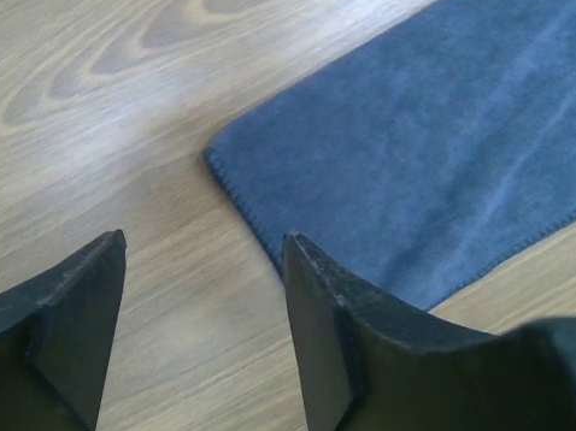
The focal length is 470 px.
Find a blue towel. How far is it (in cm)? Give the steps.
Pixel: (439, 149)
Opposite edges: (398, 26), (527, 246)
Size in pixels = sqrt((527 - 398)^2 + (246 - 26)^2) = 255 px
True size ≈ 13.8 cm
Distance from the camera = focal length * true size / size in pixels = 470 * 13.8 / 255 = 25.4 cm
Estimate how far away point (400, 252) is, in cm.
24.9
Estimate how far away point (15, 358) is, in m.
0.072
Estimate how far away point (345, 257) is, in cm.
24.7
